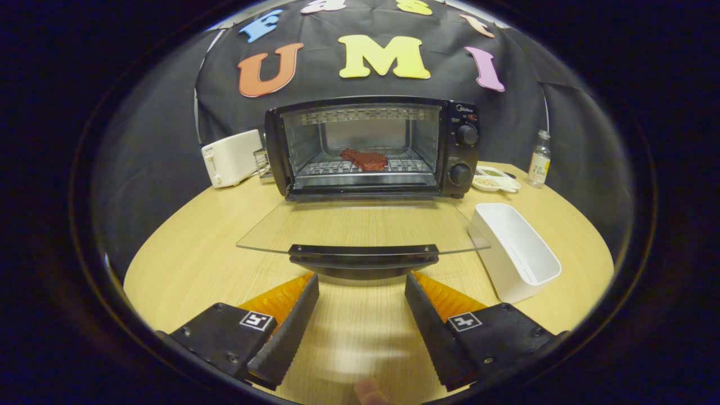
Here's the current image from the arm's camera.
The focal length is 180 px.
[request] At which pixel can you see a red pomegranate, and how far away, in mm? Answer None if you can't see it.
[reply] None
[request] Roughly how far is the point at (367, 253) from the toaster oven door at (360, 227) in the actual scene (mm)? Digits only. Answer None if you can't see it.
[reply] 112
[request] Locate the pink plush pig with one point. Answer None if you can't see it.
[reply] None
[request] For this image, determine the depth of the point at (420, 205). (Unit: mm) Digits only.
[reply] 298
